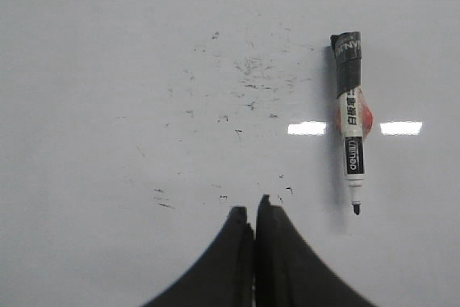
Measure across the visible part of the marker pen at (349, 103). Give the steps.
True size ≈ 13.9 cm
Edges: (345, 33), (356, 214)
Apparent size = √((356 − 345)² + (214 − 33)²) = 181 px
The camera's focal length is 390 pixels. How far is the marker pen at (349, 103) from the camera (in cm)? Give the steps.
Distance from the camera = focal length × true size / apparent size = 390 × 13.9 / 181 = 30.0 cm
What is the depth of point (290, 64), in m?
0.328
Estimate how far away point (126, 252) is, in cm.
32.5
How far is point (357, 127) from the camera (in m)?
0.300
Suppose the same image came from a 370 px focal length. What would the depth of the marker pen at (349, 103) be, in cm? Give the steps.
Distance from the camera = focal length × true size / apparent size = 370 × 13.9 / 181 = 28.4 cm
